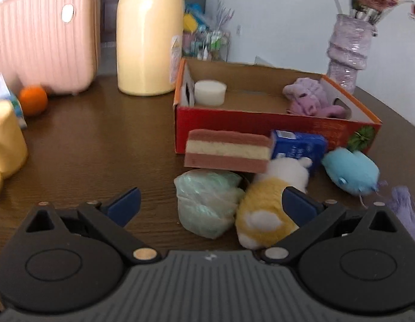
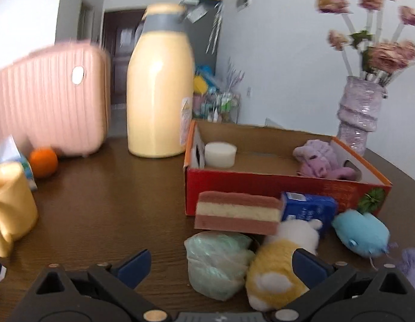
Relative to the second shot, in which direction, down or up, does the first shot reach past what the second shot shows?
Down.
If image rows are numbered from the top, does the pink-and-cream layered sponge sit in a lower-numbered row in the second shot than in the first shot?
No.
